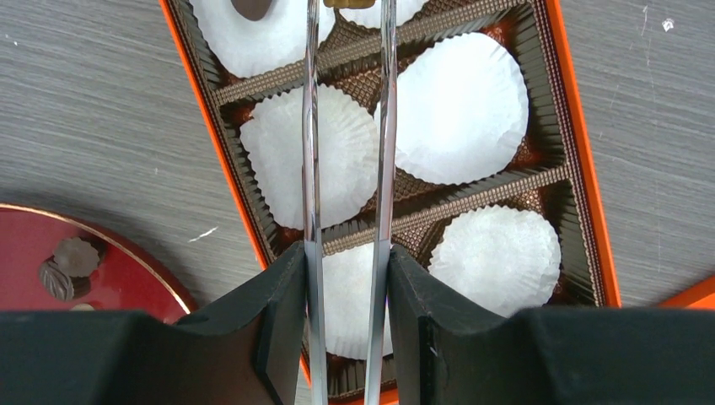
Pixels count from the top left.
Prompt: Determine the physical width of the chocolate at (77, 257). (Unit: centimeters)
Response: The chocolate at (77, 257): about 2.9 cm.

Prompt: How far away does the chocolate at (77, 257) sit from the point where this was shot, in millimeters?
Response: Looks like 247 mm.

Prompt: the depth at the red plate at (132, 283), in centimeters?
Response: About 26.9 cm.

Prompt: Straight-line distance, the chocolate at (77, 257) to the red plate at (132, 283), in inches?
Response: About 1.6 in, straight-line.

